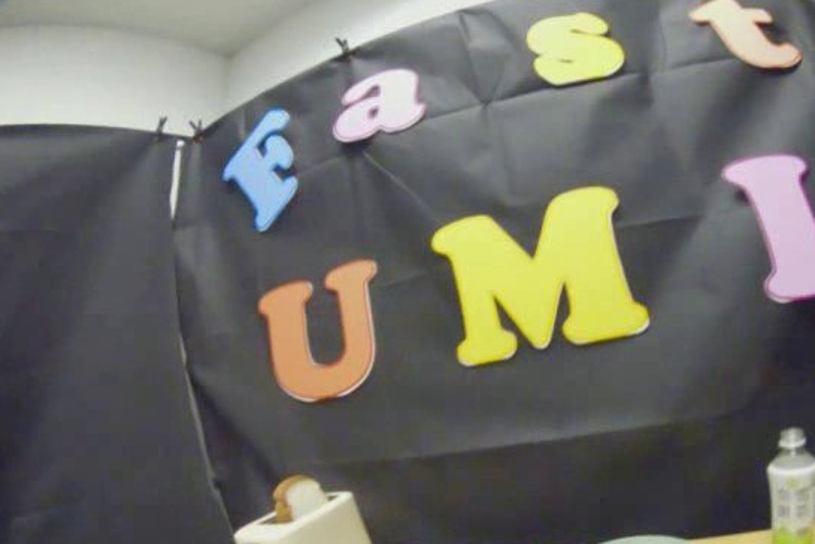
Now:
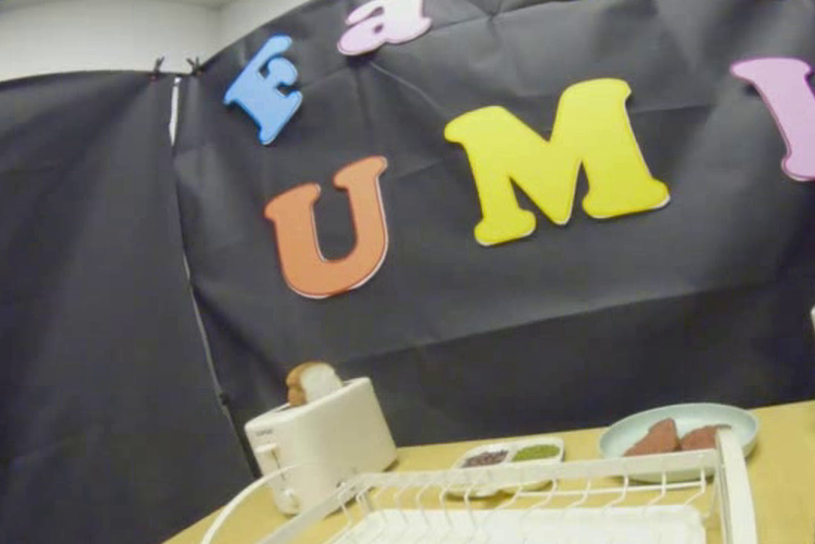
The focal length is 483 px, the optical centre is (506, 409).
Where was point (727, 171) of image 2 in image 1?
[708, 293]
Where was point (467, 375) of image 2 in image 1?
[446, 488]
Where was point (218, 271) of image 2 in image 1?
[213, 360]
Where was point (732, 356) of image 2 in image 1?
[699, 484]
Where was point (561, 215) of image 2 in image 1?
[542, 339]
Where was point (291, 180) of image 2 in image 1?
[285, 274]
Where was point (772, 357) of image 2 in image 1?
[738, 486]
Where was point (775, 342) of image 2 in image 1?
[743, 471]
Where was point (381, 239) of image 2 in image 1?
[368, 349]
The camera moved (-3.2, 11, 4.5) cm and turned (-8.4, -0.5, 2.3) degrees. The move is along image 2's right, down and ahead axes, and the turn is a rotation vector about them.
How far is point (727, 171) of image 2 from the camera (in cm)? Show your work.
In image 1: (708, 293)
Lens distortion: too large to triangulate
Depth by eye: about 62.1 cm
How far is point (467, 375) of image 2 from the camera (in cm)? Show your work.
In image 1: (446, 488)
Lens distortion: too large to triangulate
Depth by eye: about 85.7 cm
